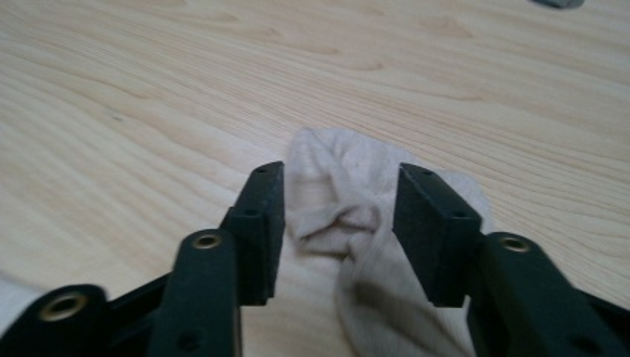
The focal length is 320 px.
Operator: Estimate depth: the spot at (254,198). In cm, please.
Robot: Looks like 8.2 cm.
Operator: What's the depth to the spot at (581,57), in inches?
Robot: Depth: 8.6 in.
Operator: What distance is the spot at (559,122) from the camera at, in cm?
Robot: Estimated at 18.7 cm.
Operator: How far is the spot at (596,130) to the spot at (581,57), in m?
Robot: Best guess: 0.068 m.
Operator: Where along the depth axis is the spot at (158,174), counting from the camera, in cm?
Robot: Roughly 16.9 cm from the viewpoint.
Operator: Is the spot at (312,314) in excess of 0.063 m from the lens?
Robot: Yep.
